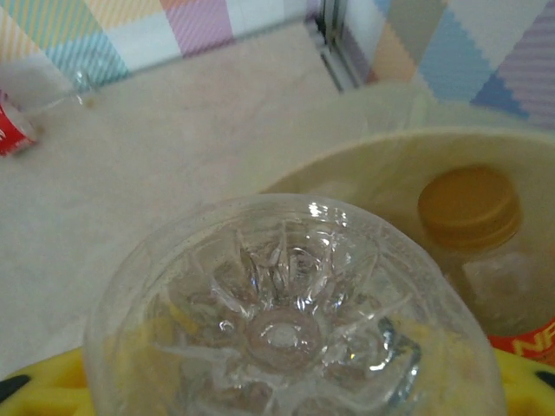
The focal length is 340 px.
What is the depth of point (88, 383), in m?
0.069
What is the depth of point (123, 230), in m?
0.452
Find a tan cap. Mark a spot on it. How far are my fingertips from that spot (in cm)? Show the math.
Where the fingertips would meet: at (278, 337), depth ≈ 9.3 cm
Tan cap: at (469, 207), depth ≈ 15.1 cm
Ahead = object depth − fingertip depth = 15.1 − 9.3 = 5.8 cm
Right of the fingertips ≈ 8.6 cm
Down from the fingertips ≈ -3.6 cm
Distance = √(ahead² + right² + down²) = √(5.8² + 8.6² + (-3.6)²) = 11.0 cm
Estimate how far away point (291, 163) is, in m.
0.138
